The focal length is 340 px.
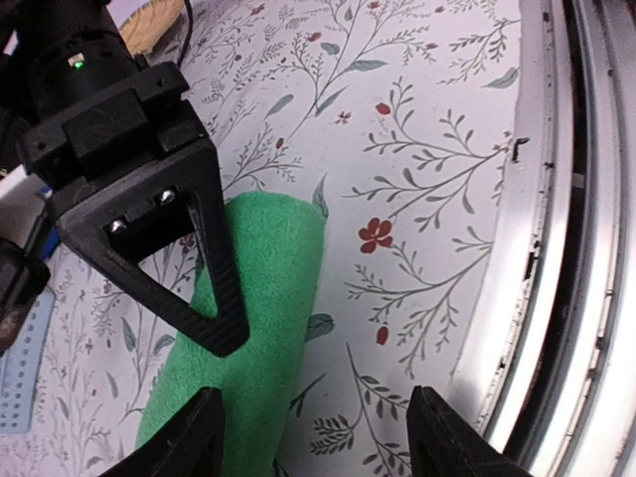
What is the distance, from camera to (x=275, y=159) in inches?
8.37

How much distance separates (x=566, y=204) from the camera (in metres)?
0.136

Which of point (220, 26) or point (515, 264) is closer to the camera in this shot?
point (515, 264)

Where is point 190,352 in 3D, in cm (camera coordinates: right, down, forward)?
(-4.9, 4.6, 12.1)

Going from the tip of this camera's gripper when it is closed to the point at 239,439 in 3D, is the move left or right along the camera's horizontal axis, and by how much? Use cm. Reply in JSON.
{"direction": "left", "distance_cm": 2.8}

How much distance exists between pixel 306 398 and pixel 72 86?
0.582 ft

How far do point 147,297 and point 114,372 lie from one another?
17.0 centimetres

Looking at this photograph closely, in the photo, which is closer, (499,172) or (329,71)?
(499,172)

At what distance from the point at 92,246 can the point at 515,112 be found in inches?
8.04

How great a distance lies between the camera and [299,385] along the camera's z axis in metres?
0.157

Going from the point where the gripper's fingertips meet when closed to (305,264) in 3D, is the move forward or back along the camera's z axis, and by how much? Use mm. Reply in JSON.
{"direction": "forward", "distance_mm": 45}

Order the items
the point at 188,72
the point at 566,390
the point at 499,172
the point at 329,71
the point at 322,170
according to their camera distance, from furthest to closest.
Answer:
the point at 188,72 → the point at 329,71 → the point at 322,170 → the point at 499,172 → the point at 566,390

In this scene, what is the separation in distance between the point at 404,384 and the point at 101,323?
0.246 metres

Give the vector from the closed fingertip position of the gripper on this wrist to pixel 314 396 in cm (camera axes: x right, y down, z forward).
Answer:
(-0.1, 2.7, 5.8)

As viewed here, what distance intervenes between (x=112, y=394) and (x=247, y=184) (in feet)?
0.639

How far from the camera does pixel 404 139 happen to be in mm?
177

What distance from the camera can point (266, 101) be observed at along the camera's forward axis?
0.780 feet

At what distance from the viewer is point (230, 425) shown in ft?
0.352

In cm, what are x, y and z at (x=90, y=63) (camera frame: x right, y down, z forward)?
(-9.5, -7.3, 11.0)

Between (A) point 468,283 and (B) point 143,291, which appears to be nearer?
(B) point 143,291

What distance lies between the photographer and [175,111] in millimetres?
115

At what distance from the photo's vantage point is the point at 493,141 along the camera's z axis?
0.155 metres

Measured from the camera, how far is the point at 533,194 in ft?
0.454

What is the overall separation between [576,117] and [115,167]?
0.228 m

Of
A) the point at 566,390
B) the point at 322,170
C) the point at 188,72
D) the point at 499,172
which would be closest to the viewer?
the point at 566,390

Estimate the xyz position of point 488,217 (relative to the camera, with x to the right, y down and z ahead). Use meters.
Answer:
(0.081, -0.008, 0.145)

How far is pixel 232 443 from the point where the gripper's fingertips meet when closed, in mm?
41
